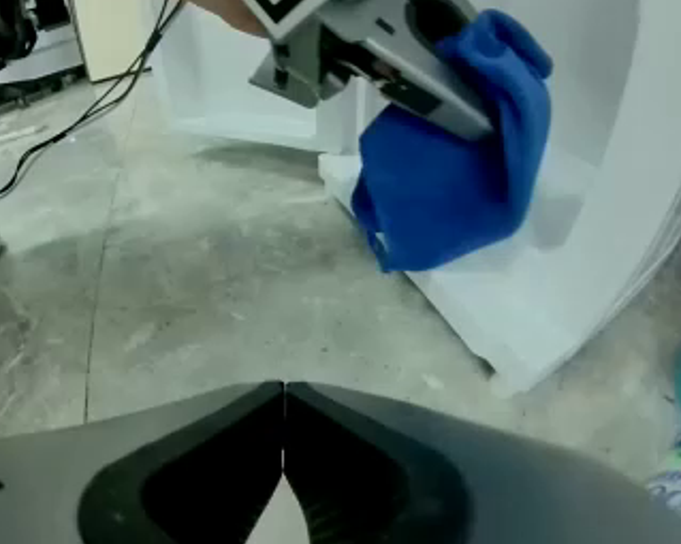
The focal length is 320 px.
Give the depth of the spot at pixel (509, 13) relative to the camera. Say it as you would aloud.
two hundred seventy-three millimetres
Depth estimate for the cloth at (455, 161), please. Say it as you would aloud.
one hundred ninety-five millimetres
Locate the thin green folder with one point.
thin green folder not found
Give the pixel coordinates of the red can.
no red can visible
